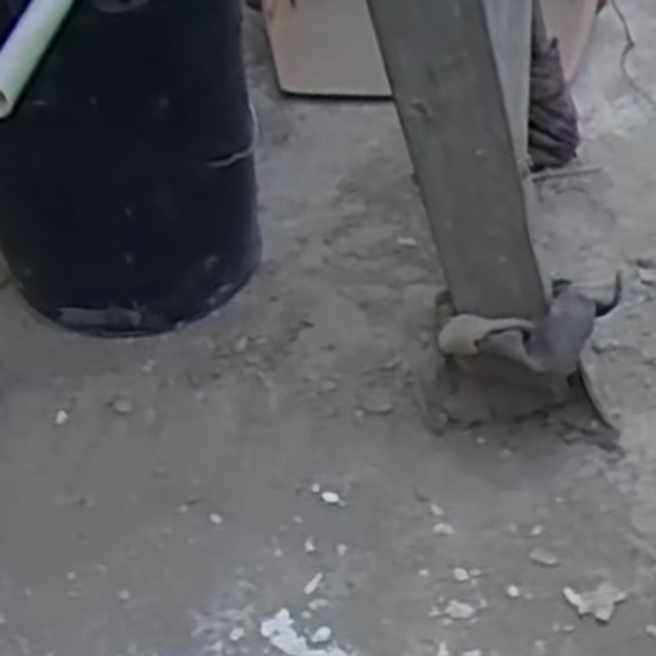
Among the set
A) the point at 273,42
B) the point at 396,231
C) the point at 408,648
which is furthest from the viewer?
the point at 273,42

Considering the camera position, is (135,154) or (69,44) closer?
(69,44)

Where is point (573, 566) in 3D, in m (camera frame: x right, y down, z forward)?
(0.184, 0.179, 0.747)

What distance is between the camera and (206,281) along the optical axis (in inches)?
37.80

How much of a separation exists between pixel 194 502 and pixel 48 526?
0.395 ft

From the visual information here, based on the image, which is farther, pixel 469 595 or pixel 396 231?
pixel 396 231

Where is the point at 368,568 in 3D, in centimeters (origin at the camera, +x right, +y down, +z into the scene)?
(3.1, 18.4, 75.9)

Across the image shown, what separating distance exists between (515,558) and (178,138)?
44.1 cm

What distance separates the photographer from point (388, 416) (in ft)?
2.83

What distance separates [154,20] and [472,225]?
28.4 cm

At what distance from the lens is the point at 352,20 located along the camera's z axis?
4.594ft

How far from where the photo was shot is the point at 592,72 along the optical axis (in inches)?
50.06

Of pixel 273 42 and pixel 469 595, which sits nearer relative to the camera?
pixel 469 595

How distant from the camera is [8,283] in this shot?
3.375 ft

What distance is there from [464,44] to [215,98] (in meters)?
0.27

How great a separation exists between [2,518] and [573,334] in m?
0.48

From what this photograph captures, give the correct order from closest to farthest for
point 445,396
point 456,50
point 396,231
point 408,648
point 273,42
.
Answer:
point 456,50
point 408,648
point 445,396
point 396,231
point 273,42

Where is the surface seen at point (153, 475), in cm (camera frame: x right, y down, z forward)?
(-14.9, 12.5, 84.0)

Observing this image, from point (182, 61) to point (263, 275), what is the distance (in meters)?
0.28

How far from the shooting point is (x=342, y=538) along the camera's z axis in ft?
2.56

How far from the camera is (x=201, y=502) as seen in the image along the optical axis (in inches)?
31.98

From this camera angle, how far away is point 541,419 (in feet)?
2.75

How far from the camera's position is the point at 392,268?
1.02 metres
